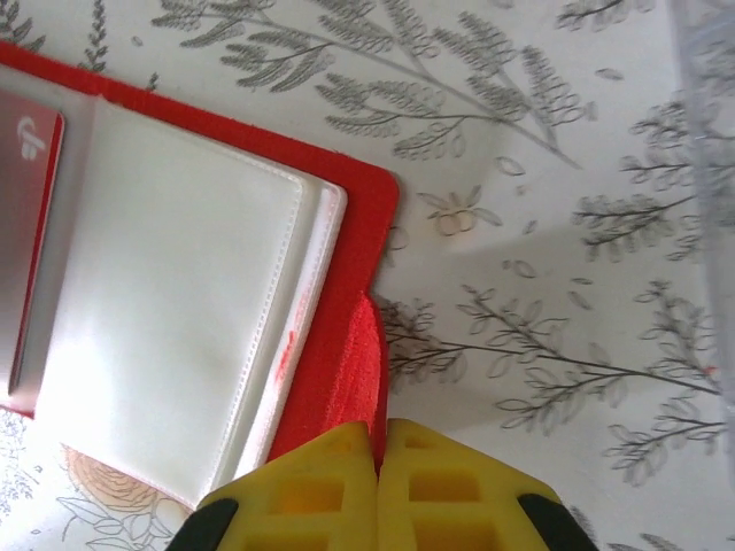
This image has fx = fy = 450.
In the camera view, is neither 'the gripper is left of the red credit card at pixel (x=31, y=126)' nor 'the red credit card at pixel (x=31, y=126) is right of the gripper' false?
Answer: no
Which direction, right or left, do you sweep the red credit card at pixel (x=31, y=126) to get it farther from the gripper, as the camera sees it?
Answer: left
